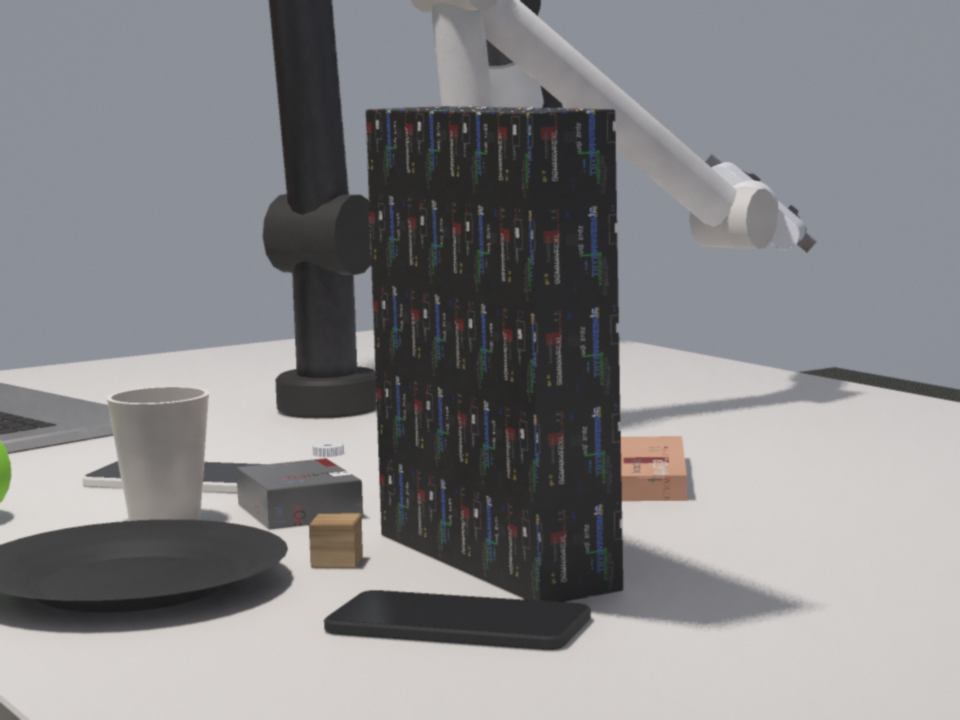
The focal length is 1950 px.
Is the breadth of the cup near (161, 450) smaller than 0.1 m?
[a] No
[b] Yes
Answer: b
Could you tell me whether the block near (336, 541) would fit into a gap 0.015 m wide?
[a] Yes
[b] No
Answer: b
Do you think the phone near (459, 619) or the cup near (161, 450) is closer to the camera?
[a] the phone
[b] the cup
Answer: a
Depth to the box near (297, 492), please.
[a] 1.4 m
[b] 0.8 m
Answer: a
